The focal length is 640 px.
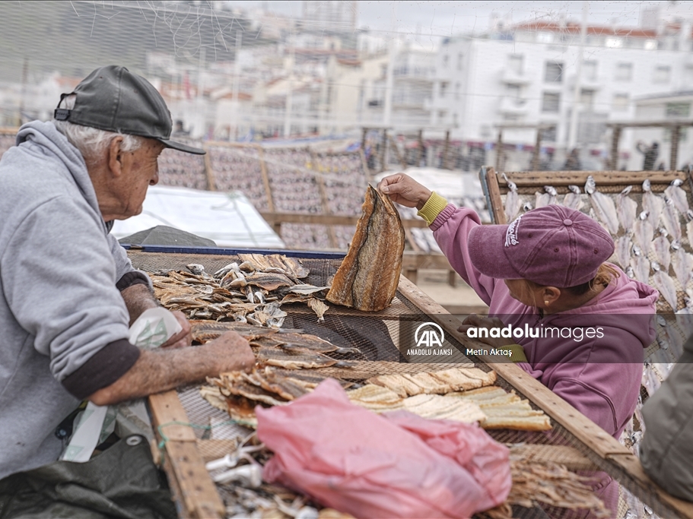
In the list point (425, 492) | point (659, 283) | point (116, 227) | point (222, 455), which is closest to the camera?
point (425, 492)

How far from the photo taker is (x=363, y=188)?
1248 centimetres

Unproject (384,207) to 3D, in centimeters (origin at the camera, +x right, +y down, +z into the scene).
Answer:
(20, -27, 337)

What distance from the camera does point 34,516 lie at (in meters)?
1.88

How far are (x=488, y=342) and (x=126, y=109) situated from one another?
1.85m

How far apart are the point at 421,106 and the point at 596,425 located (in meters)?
20.8

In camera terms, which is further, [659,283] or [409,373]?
[659,283]

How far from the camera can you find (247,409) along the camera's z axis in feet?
6.59

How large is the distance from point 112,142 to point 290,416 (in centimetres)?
120

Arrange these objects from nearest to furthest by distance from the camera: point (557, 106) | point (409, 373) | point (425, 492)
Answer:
point (425, 492) < point (409, 373) < point (557, 106)

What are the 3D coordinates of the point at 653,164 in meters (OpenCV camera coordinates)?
(6.97, -2.16, 14.59)

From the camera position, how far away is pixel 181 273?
359cm

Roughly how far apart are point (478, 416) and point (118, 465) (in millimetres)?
1149

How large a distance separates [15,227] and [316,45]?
1361 cm

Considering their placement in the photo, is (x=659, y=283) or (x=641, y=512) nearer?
(x=641, y=512)

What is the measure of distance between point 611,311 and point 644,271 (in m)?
1.83

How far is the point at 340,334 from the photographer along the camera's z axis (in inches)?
118

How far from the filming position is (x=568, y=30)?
8143 mm

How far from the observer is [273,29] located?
754cm

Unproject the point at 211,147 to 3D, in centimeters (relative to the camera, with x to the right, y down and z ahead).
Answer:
(-255, -211, 1209)

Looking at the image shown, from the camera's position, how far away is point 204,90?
2165cm

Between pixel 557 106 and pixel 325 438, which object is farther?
pixel 557 106

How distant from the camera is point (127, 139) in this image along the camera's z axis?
2276 millimetres
